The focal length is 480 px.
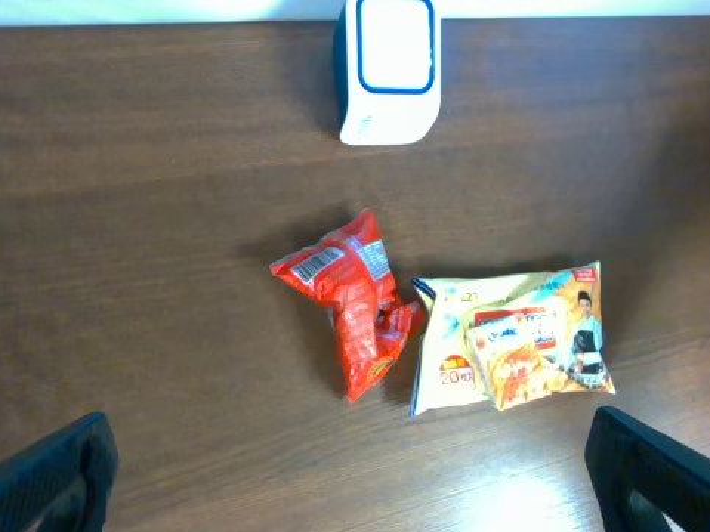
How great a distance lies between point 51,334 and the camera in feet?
1.271

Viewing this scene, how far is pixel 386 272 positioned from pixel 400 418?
14.2cm

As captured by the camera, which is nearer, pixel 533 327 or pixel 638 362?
pixel 533 327

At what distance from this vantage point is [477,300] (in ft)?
1.505

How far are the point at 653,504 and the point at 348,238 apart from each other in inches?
14.15

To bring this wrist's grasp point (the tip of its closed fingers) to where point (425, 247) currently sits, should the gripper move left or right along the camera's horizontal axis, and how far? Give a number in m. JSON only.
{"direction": "right", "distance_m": 0.072}

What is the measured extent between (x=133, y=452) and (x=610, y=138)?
0.614m

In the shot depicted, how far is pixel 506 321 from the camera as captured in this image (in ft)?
1.485

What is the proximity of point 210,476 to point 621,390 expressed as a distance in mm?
439

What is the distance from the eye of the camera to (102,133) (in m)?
0.423

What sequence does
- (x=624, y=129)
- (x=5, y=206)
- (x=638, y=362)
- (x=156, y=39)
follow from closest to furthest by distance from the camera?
(x=5, y=206)
(x=156, y=39)
(x=638, y=362)
(x=624, y=129)

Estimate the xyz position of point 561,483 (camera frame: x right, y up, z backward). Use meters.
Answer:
(0.213, -0.225, -0.489)

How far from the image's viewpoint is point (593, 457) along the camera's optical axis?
0.307 ft

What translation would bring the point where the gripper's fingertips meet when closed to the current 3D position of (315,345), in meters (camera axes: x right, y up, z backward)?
(-0.035, -0.039, -0.349)

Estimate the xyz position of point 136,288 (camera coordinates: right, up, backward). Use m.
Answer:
(-0.187, -0.020, -0.410)

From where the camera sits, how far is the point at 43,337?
385mm

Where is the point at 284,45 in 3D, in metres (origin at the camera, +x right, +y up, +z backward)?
(-0.071, 0.223, -0.484)

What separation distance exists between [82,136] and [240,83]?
15.0cm

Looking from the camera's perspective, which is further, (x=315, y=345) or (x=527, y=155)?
(x=527, y=155)

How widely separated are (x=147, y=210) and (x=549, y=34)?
0.507m

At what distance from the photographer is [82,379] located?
0.388 meters

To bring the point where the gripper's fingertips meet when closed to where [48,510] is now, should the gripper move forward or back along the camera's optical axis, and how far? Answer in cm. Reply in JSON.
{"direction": "back", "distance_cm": 1.7}

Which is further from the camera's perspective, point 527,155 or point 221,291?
point 527,155

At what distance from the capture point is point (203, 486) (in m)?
0.399

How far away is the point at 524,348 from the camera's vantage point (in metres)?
0.447

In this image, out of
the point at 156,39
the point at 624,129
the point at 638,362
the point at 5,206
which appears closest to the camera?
the point at 5,206

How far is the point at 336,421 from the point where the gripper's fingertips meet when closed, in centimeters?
36.0
